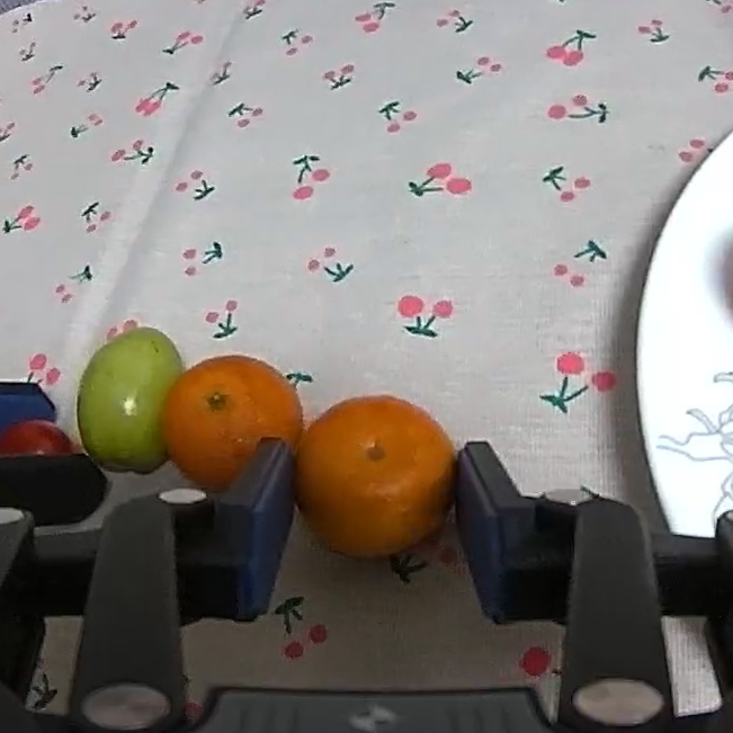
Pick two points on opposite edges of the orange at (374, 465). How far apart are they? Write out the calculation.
True size: about 2.8 cm
Edges: (374, 395), (374, 559)
Size in the image = 559 - 395 = 164 px
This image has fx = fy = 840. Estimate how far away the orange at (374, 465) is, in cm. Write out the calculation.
Distance = focal length * true size / size in the image = 840 * 2.8 / 164 = 14.3 cm
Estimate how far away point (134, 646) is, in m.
0.065
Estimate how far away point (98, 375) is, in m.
0.195
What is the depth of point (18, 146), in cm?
31.5
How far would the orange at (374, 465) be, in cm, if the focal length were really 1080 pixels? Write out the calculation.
Distance = focal length * true size / size in the image = 1080 * 2.8 / 164 = 18.4 cm
